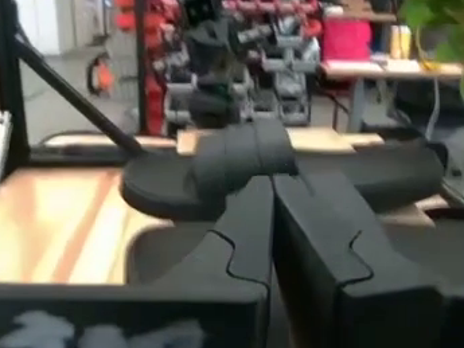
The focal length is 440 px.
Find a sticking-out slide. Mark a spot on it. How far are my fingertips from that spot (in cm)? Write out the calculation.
Where the fingertips would meet: pixel (268, 190), depth: about 10.9 cm
Sticking-out slide: pixel (175, 186), depth: about 32.4 cm
Forward = object depth - fingertip depth = 32.4 - 10.9 = 21.5 cm
Right of the fingertips: about -4.8 cm
Down from the fingertips: about 3.3 cm
Total distance = sqrt(forward^2 + right^2 + down^2) = sqrt(21.5^2 + (-4.8)^2 + 3.3^2) = 22.3 cm
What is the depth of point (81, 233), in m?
0.575
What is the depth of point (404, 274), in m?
0.059
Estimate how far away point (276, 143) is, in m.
0.309
